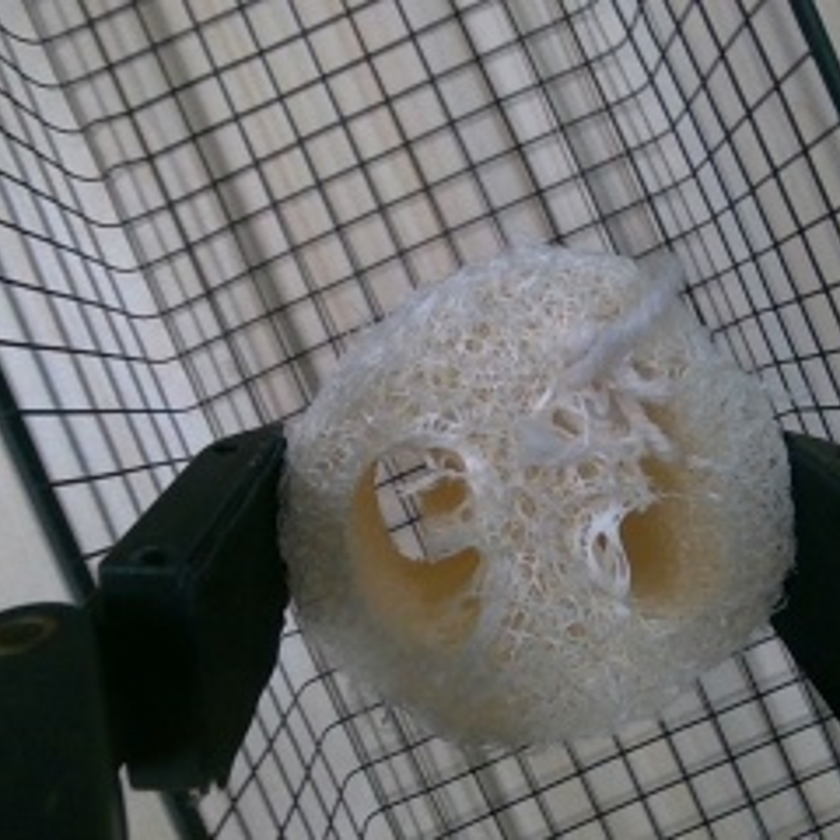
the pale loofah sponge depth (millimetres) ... 81
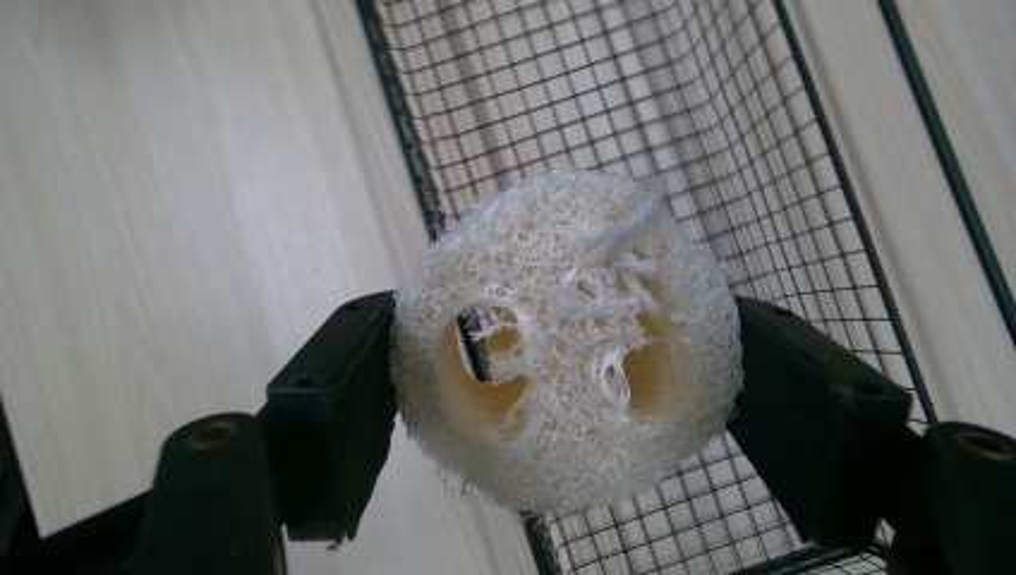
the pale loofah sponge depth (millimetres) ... 81
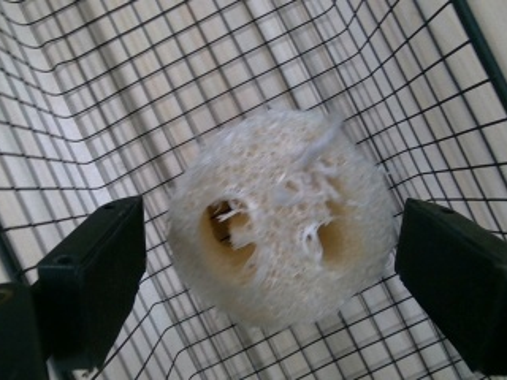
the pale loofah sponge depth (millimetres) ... 92
